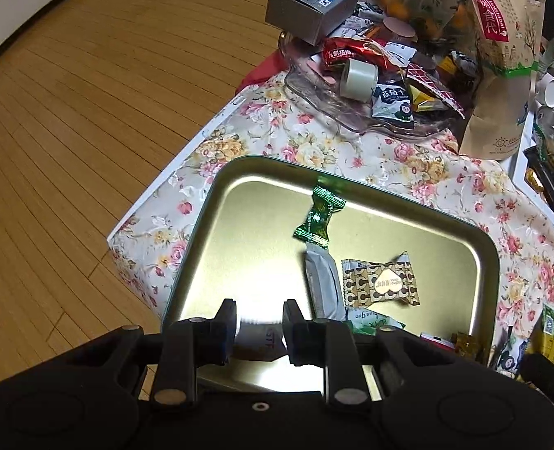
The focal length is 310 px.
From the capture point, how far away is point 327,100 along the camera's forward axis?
1.040ft

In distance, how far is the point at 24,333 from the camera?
512 mm

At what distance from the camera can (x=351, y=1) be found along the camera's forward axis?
1.087ft

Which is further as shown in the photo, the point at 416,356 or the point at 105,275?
the point at 105,275

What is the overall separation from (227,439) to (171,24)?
1.112 metres

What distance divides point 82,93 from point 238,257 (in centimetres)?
82.9

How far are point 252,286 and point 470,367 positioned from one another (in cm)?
22.6

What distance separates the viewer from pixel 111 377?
5.9cm

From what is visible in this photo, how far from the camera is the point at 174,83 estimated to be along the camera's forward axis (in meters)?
0.736

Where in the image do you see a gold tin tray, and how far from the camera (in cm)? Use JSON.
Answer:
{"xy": [250, 213], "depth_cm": 29.8}

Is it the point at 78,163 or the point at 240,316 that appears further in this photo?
the point at 78,163

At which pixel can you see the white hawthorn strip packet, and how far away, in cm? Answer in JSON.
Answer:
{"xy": [258, 337], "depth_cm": 25.8}

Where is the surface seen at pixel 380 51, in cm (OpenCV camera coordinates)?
(12.8, -21.2, 31.8)

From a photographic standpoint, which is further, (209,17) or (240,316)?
(209,17)

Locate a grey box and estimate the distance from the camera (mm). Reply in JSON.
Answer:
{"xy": [312, 0], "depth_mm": 292}

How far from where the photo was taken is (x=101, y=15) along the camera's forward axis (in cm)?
87.0

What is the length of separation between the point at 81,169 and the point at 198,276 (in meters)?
0.591

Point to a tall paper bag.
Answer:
(501,61)

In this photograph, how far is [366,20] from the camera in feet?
1.236

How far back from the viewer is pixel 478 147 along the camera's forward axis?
318 millimetres

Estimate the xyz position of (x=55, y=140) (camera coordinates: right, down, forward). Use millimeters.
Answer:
(-619, -245, 675)
